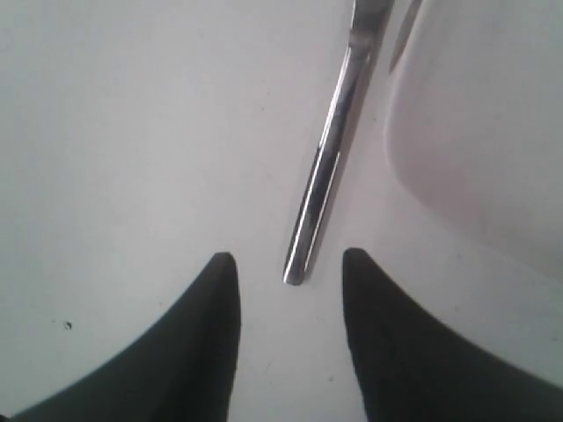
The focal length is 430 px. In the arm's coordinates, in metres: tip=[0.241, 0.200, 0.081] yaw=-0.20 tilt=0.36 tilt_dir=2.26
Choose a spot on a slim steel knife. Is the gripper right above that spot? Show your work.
Slim steel knife: at (330, 168)
Where the gripper would land: (327, 251)
Offset right in the picture ~ 0.000 m
Offset up in the picture ~ 0.036 m
Picture right, in the arm's axes = (cos(yaw), sin(yaw)) = (cos(-0.20), sin(-0.20)) = (0.980, -0.199)
Picture up, in the arm's axes = (-sin(yaw), cos(yaw)) = (0.199, 0.980)
Move = offset right * picture right + offset up * picture up = 0.000 * (0.980, -0.199) + 0.036 * (0.199, 0.980) = (0.007, 0.035) m
Target = tip + move = (0.241, 0.200) + (0.007, 0.035) = (0.248, 0.235) m
Distance to move = sqrt(0.007**2 + 0.035**2) = 0.036 m
Lined up (within 0.02 m)? 0.036 >= 0.02, so no
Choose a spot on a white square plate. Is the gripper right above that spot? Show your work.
White square plate: at (484, 132)
Where the gripper would land: (327, 251)
Offset right in the picture ~ 0.059 m
Offset up in the picture ~ 0.053 m
Picture right, in the arm's axes = (cos(yaw), sin(yaw)) = (cos(-0.20), sin(-0.20)) = (0.980, -0.199)
Picture up, in the arm's axes = (-sin(yaw), cos(yaw)) = (0.199, 0.980)
Move = offset right * picture right + offset up * picture up = 0.059 * (0.980, -0.199) + 0.053 * (0.199, 0.980) = (0.068, 0.040) m
Target = tip + move = (0.241, 0.200) + (0.068, 0.040) = (0.309, 0.240) m
Distance to move = sqrt(0.068**2 + 0.040**2) = 0.079 m
Lined up (within 0.02 m)? 0.079 >= 0.02, so no
